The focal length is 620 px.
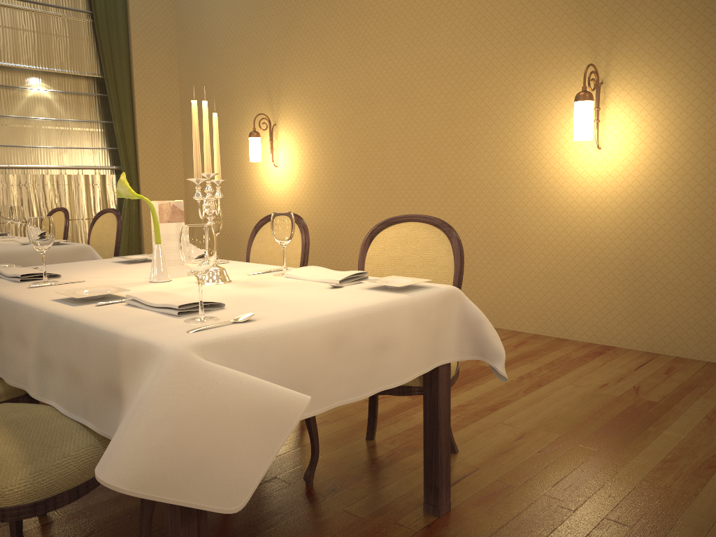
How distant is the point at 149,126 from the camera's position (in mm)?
6993

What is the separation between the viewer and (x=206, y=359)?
1285 mm

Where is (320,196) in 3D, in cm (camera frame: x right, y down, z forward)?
(-35, -68, 579)

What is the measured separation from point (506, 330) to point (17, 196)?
4.95 meters

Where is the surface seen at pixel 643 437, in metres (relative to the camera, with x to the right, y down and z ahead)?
(1.20, 0.71, 2.61)

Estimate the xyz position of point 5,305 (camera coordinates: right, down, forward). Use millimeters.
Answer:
(-1062, 110, 1866)

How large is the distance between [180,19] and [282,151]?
2329mm

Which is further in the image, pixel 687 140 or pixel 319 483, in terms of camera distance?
pixel 687 140

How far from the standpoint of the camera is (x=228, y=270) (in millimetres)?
2381

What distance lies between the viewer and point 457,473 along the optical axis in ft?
7.60

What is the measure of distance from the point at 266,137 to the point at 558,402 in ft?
13.8

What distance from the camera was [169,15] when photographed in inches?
278

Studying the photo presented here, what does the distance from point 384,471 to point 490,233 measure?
264cm

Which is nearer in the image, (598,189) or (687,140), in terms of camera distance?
(687,140)

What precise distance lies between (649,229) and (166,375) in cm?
343

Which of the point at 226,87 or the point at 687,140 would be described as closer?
the point at 687,140

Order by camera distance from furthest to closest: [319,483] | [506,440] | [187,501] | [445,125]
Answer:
[445,125], [506,440], [319,483], [187,501]

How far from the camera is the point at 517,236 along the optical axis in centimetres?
445

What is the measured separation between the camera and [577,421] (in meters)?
2.80

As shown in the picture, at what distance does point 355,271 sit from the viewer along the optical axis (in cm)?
208

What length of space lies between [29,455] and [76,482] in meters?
0.12

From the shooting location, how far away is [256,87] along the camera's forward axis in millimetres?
6264

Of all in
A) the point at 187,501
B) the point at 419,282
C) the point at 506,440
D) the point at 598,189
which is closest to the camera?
the point at 187,501
